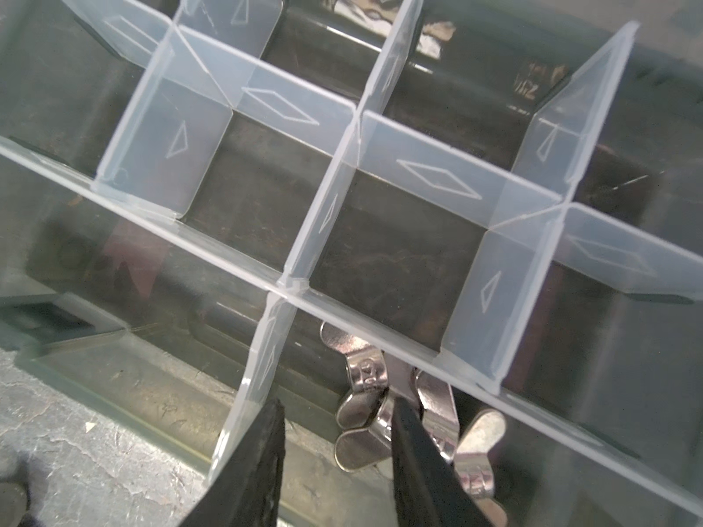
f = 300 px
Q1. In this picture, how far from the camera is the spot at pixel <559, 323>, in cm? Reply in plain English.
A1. From where the picture was taken, the spot at pixel <559, 323> is about 15.0 centimeters away.

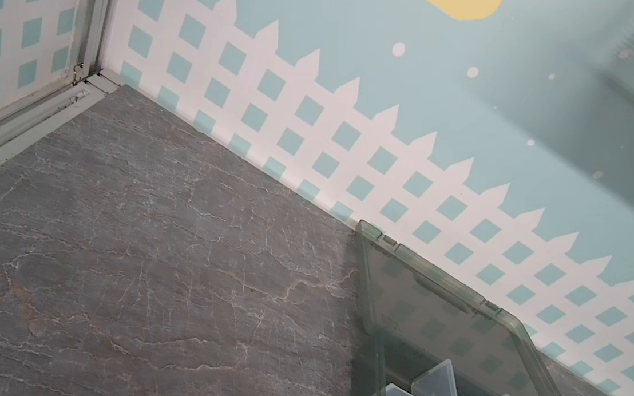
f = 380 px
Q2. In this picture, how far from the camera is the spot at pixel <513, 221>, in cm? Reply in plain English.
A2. From where the picture was taken, the spot at pixel <513, 221> is about 58.1 centimeters away.

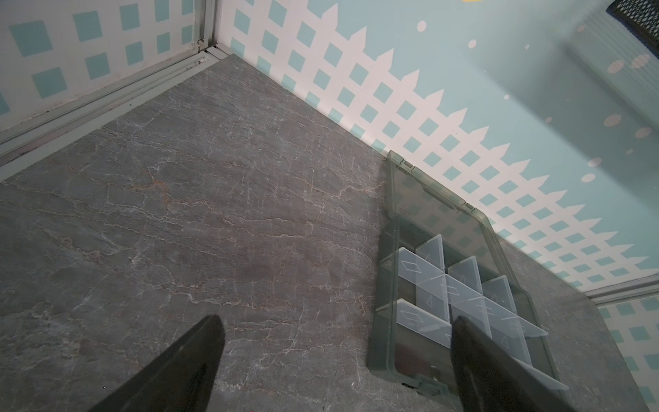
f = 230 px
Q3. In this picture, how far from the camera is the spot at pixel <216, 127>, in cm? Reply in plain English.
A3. From where the picture was taken, the spot at pixel <216, 127> is about 33.3 centimeters away.

